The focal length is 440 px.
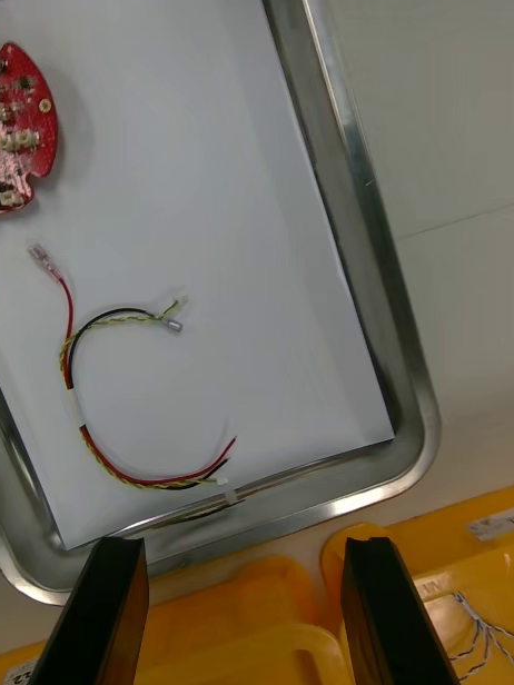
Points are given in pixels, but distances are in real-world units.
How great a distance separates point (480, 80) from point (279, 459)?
0.25m

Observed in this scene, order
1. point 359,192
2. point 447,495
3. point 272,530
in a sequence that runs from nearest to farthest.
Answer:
1. point 359,192
2. point 272,530
3. point 447,495

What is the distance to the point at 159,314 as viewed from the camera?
25.1cm

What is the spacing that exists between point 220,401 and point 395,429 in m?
0.11

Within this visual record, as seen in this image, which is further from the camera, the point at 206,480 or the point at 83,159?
the point at 206,480

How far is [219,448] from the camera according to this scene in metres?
0.27

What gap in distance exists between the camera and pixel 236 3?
0.23m

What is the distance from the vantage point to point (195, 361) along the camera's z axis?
258mm

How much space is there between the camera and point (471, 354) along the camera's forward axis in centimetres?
27.8

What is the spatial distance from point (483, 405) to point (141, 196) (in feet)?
0.81

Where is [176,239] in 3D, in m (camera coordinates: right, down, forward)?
(-0.045, -0.058, 0.246)

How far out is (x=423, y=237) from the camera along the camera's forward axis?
10.35 inches

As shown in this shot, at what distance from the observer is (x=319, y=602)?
28.2 cm

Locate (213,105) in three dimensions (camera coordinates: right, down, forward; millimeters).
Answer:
(-24, -130, 237)

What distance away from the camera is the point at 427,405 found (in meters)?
0.25

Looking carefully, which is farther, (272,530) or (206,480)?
(206,480)

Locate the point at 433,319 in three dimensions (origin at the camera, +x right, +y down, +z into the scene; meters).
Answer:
(0.108, -0.014, 0.272)

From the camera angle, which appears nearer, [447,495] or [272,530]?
[272,530]

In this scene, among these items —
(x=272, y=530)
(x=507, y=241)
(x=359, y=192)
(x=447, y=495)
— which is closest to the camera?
(x=359, y=192)

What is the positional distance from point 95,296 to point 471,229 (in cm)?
22.5

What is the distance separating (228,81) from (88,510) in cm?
26.2

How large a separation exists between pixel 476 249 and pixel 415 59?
11.5 centimetres

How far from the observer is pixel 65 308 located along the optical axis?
0.25 m
